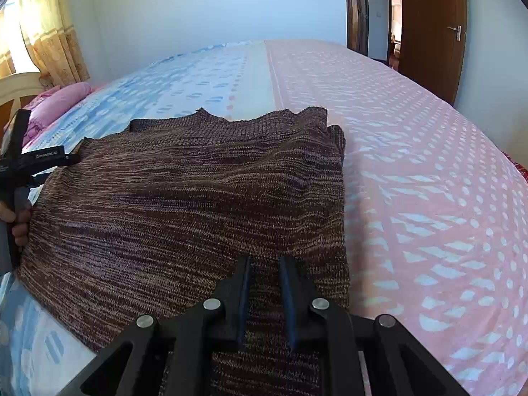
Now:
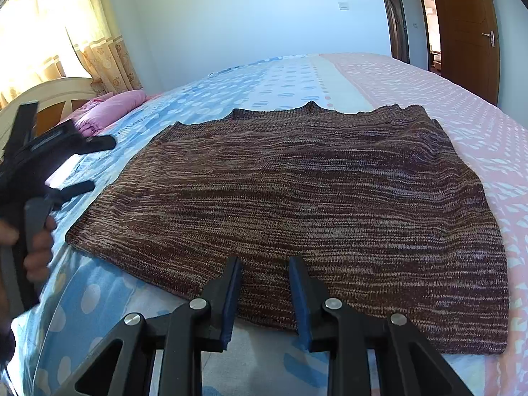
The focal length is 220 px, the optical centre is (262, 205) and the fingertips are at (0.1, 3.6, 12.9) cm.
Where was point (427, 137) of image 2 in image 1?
[299, 162]
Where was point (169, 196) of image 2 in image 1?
[55, 228]
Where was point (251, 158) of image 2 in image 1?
[116, 188]
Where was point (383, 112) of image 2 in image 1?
[264, 122]
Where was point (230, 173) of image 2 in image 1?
[93, 206]
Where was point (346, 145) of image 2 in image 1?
[201, 172]
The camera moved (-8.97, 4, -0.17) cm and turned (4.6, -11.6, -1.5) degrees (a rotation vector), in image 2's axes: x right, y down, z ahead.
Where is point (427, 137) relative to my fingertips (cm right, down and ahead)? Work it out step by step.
In image 1: (299, 162)
Lens distortion: too large to triangulate
Depth by eye ≈ 15.9 cm
Right of the camera ≈ 15.8 cm
Down from the camera ≈ -6.6 cm
From the fingertips = (right, down, depth) - fingertips = (15.8, -6.6, 15.9) - (0.1, 3.6, 12.9) = (15.7, -10.2, 3.0) cm
Would closing now pinch that exact spot? no
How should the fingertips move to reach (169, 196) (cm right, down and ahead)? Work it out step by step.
In image 1: (55, 228)
Lens distortion: too large to triangulate
Depth by eye ≈ 18.7 cm
Right of the camera ≈ -8.5 cm
Down from the camera ≈ -0.8 cm
From the fingertips = (right, down, depth) - fingertips = (-8.5, -0.8, 18.7) - (0.1, 3.6, 12.9) = (-8.6, -4.4, 5.8) cm
Would closing now pinch that exact spot? no
